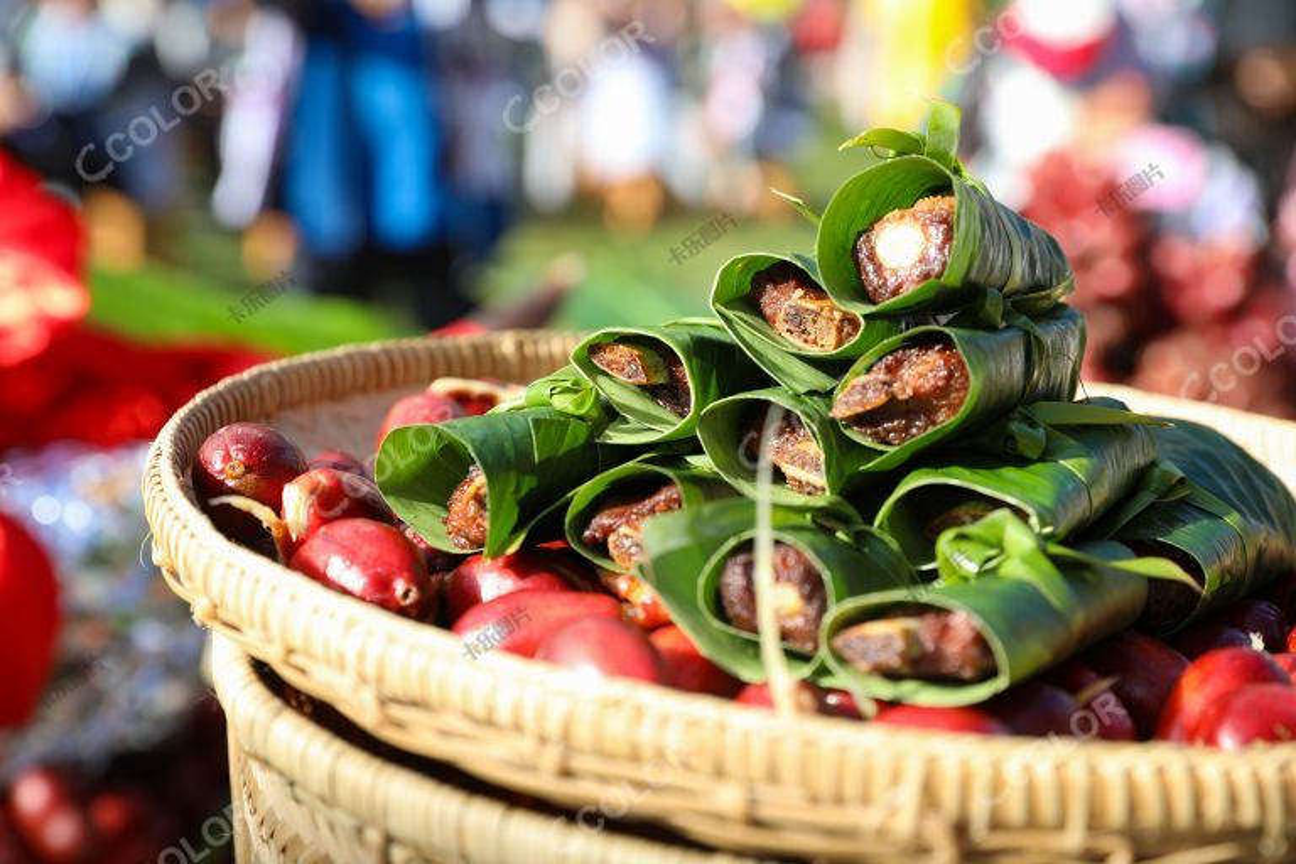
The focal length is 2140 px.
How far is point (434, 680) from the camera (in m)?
0.527
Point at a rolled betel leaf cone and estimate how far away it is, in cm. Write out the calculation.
Position in the image: (986, 615)
Opposite edges: (827, 665), (1168, 561)
Apparent size = √((1168 − 827)² + (665 − 561)²) = 357 px
Actual size ≈ 9.2 cm
Depth = focal length × actual size ÷ apparent size = 2140 × 9.2 ÷ 357 = 55.1 cm
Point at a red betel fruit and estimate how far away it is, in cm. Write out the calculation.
Position in the image: (527, 620)
Opposite edges: (456, 633), (615, 599)
Apparent size = √((615 − 456)² + (633 − 599)²) = 163 px
Actual size ≈ 4.5 cm
Depth = focal length × actual size ÷ apparent size = 2140 × 4.5 ÷ 163 = 59.1 cm
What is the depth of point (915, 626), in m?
0.546
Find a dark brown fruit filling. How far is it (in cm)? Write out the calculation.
Position in the image: (918, 647)
Opposite edges: (832, 642), (993, 653)
Apparent size = √((993 − 832)² + (653 − 642)²) = 161 px
Actual size ≈ 4.1 cm
Depth = focal length × actual size ÷ apparent size = 2140 × 4.1 ÷ 161 = 54.5 cm
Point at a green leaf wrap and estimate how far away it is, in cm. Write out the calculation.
Position in the image: (1023, 485)
Opposite edges: (874, 522), (1155, 451)
Apparent size = √((1155 − 874)² + (522 − 451)²) = 290 px
Actual size ≈ 8.1 cm
Depth = focal length × actual size ÷ apparent size = 2140 × 8.1 ÷ 290 = 59.8 cm
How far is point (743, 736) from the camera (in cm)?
49.9
